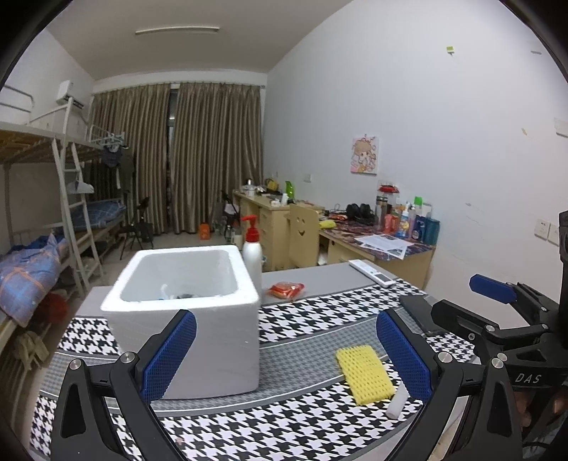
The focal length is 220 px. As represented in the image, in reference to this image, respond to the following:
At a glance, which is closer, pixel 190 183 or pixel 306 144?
pixel 306 144

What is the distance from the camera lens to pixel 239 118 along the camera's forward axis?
11.098 feet

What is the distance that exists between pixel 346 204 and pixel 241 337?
1.799 m

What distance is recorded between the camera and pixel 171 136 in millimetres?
3113

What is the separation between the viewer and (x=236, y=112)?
10.920ft

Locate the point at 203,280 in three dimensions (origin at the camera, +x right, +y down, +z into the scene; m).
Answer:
(-0.137, 0.057, 0.346)

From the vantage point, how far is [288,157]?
9.317 feet

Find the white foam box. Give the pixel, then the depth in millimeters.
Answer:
(220, 345), 212 millimeters

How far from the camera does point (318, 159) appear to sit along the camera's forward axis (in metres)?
2.174

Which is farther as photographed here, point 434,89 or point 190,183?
point 190,183

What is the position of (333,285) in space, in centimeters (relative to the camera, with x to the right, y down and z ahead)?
(13.3, 10.7, 59.2)

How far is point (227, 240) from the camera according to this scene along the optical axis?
10.586 feet

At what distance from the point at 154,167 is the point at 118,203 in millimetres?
867

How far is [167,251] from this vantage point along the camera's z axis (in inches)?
12.53

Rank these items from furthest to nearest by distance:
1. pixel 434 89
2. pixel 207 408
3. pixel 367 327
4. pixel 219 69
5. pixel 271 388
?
pixel 219 69, pixel 434 89, pixel 367 327, pixel 271 388, pixel 207 408

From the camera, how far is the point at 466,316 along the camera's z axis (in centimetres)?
10.0

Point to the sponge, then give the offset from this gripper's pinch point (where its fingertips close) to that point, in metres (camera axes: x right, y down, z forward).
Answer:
(363, 379), offset (0.116, 0.164, 0.138)

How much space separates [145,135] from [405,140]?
3.752m

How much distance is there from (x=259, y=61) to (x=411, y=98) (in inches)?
123.13
